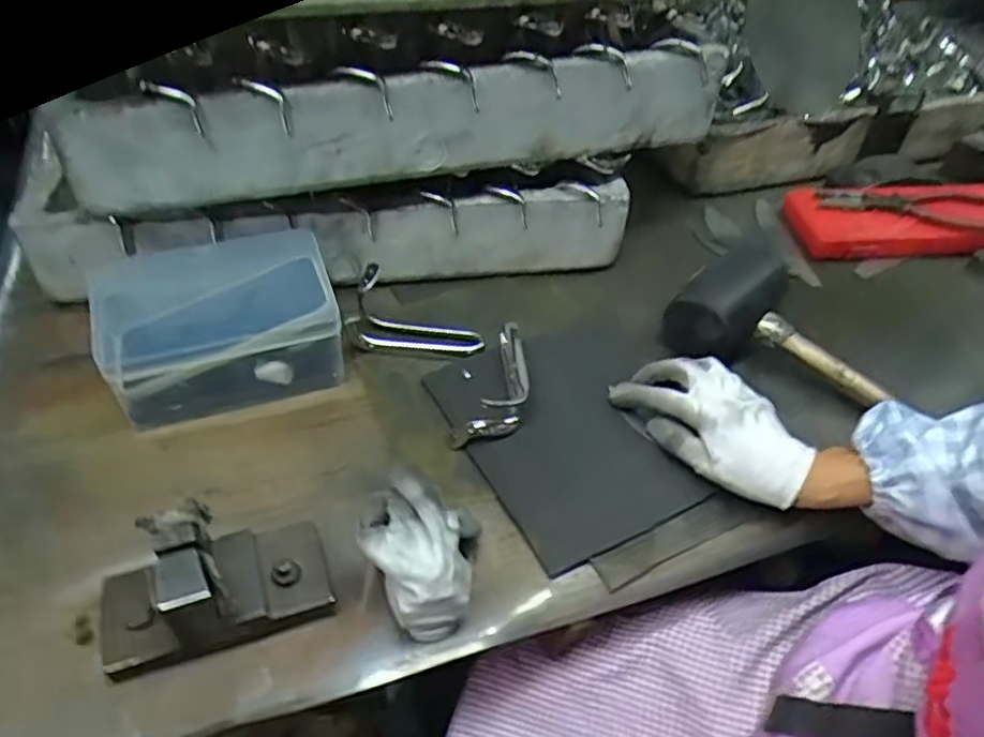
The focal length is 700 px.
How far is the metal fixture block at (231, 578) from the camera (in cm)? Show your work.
Edges: (99, 609), (323, 543)
Physical span ≈ 13.9 cm
Span in pixels = √((323 - 99)² + (609 - 543)²) = 234 px
Distance from the camera = focal length × physical span / span in pixels = 700 × 13.9 / 234 = 41.6 cm
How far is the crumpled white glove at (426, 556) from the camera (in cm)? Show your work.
Edges: (416, 472), (416, 641)
Physical span ≈ 10.6 cm
Span in pixels = 641 - 472 = 169 px
Distance from the camera = focal length × physical span / span in pixels = 700 × 10.6 / 169 = 43.9 cm
